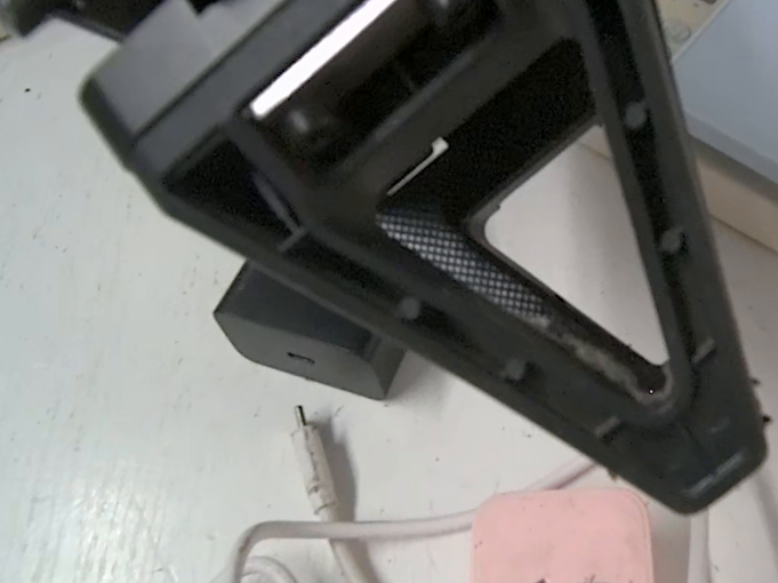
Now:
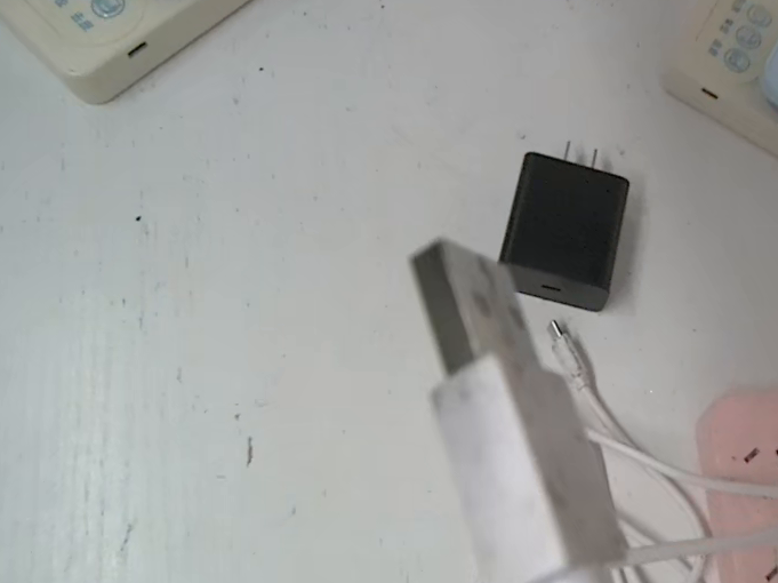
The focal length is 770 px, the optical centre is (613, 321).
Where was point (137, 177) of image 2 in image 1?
out of view
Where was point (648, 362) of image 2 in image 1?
[447, 480]
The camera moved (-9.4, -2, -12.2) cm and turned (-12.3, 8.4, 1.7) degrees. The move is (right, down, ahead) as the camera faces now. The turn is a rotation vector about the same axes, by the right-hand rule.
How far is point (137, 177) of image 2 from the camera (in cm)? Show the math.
Same point in image 1: out of view, so can't triangulate
Estimated depth: about 31.7 cm
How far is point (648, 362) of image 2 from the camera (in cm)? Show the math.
Same point in image 1: (447, 480)
Lens distortion: small, but non-square pixels can throw off triangulation
Estimated depth: about 33.6 cm
